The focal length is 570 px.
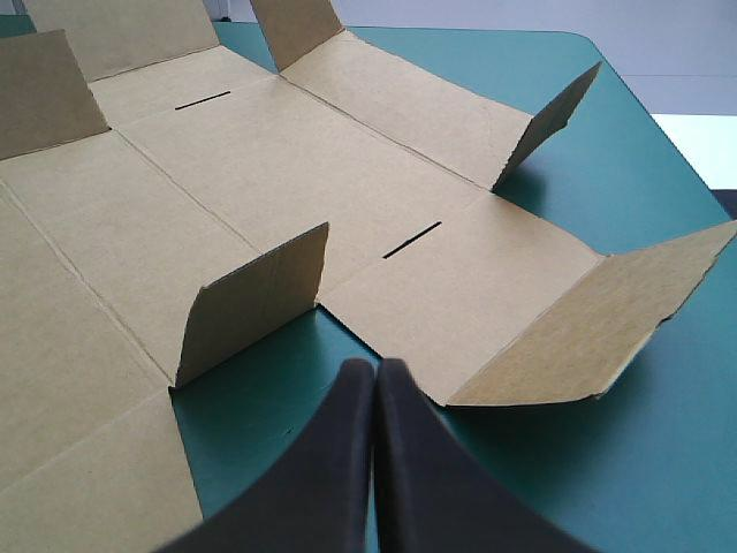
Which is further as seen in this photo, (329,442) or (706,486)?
(706,486)

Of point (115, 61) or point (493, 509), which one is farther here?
point (115, 61)

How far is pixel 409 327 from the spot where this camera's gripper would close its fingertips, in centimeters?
22.2

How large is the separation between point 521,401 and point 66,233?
31.6 cm

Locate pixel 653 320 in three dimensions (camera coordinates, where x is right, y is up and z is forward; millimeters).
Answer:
(125, -31, 249)

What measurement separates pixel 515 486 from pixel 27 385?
0.831ft

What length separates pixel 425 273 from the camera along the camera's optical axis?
37.9 centimetres

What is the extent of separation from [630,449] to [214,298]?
0.730 feet

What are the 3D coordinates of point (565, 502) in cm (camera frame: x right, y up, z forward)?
(9.4, -11.9, 27.0)

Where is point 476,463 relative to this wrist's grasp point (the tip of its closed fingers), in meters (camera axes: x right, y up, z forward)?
(0.014, 0.002, -0.041)

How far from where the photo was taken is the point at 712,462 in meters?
0.291

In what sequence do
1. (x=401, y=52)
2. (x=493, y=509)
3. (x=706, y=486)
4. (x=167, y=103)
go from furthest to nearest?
1. (x=401, y=52)
2. (x=167, y=103)
3. (x=706, y=486)
4. (x=493, y=509)

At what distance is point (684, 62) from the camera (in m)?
0.935

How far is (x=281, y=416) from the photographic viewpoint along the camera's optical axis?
0.294m

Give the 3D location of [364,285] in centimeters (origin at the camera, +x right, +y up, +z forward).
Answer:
(-0.2, -2.3, 36.8)

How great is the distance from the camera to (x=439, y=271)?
382mm

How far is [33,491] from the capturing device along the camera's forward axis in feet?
0.850

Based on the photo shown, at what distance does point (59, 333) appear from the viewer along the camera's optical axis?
0.327m

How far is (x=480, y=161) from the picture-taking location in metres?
0.488

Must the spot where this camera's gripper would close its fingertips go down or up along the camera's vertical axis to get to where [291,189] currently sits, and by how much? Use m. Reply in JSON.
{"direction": "up", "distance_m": 0.079}

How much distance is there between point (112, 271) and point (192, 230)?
0.060m

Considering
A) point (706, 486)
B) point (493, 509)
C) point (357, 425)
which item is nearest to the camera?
point (493, 509)

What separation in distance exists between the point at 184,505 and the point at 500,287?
8.80 inches

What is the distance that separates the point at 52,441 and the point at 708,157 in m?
0.960

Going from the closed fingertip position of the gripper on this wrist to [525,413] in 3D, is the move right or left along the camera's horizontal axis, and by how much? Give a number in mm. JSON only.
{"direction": "right", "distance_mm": 84}

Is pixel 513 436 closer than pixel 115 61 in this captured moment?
Yes

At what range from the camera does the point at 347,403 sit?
0.318ft
